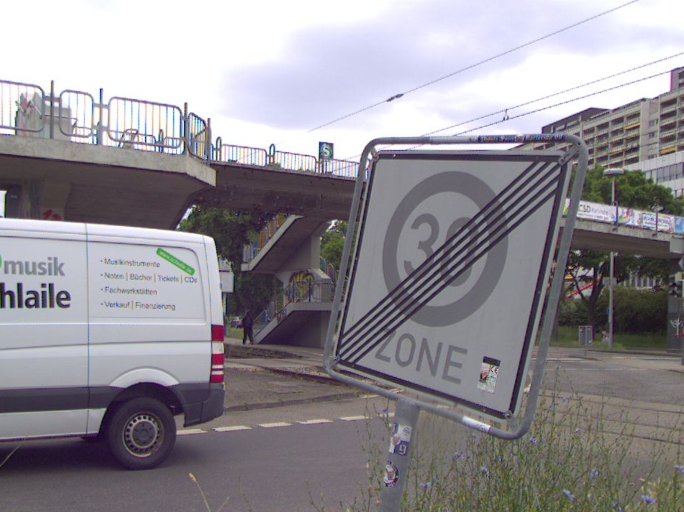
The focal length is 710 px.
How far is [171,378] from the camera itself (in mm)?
6905

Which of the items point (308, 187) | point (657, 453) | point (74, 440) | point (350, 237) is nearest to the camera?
point (350, 237)

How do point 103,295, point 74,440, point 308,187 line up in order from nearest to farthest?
point 103,295 → point 74,440 → point 308,187

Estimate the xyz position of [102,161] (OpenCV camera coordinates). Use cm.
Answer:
(-438, -168, 1269)

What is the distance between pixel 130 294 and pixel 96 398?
1034 mm

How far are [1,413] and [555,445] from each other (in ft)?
20.0

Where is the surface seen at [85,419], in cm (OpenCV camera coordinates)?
(-244, 149, 641)

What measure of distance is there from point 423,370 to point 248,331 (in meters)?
32.2

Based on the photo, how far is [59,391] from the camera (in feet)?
20.5

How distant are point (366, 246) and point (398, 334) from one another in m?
0.36

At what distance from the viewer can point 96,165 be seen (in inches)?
513

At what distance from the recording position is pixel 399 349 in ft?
8.37

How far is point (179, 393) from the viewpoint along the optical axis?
694 cm

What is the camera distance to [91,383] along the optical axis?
647 centimetres

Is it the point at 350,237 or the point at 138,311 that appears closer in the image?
the point at 350,237

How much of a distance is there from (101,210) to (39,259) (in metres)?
9.71

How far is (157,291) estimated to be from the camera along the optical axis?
6.94m

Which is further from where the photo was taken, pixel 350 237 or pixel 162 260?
pixel 162 260

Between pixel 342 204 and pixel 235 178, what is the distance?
525cm

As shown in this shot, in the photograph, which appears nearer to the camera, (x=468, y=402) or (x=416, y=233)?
(x=416, y=233)

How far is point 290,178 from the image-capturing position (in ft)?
81.0

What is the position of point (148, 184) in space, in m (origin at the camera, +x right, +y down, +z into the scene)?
(-4.18, -1.49, 15.07)

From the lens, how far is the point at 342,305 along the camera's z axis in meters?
2.55
